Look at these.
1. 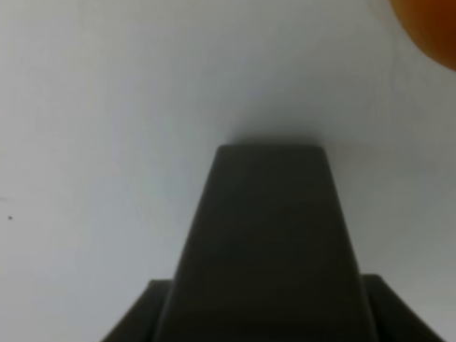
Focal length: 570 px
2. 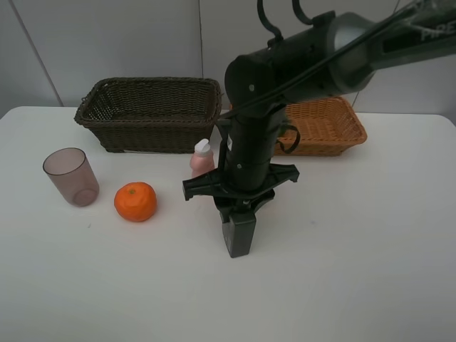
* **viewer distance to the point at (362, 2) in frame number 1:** 6.3 inches
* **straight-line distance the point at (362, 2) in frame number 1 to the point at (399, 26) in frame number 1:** 0.5 inches
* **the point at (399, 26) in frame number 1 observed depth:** 6.4 inches
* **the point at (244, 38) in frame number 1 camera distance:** 6.6 inches
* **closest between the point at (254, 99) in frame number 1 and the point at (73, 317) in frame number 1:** The point at (254, 99) in frame number 1
